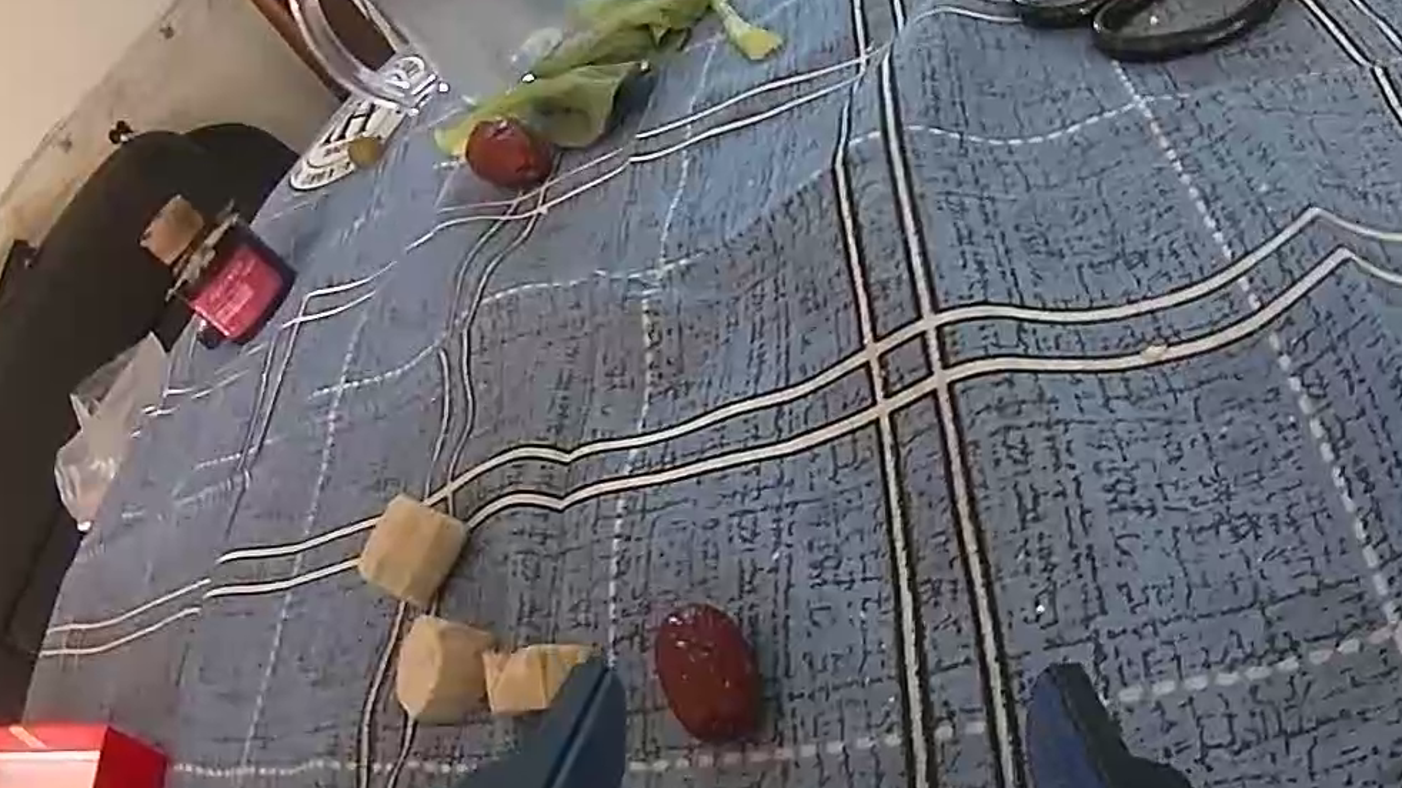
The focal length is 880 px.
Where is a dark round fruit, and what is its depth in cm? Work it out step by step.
Pixel: (707, 668)
Opposite edges: (683, 606), (733, 740)
Apparent span = sqrt((733 - 683)^2 + (740 - 606)^2) = 143 px
Actual span: about 2.8 cm
Distance = focal length * actual span / apparent span = 880 * 2.8 / 143 = 17.2 cm
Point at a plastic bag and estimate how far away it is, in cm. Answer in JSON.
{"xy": [120, 391], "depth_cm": 70.8}
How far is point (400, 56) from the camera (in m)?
0.558
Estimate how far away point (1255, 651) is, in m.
0.132
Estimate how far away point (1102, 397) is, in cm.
17.1
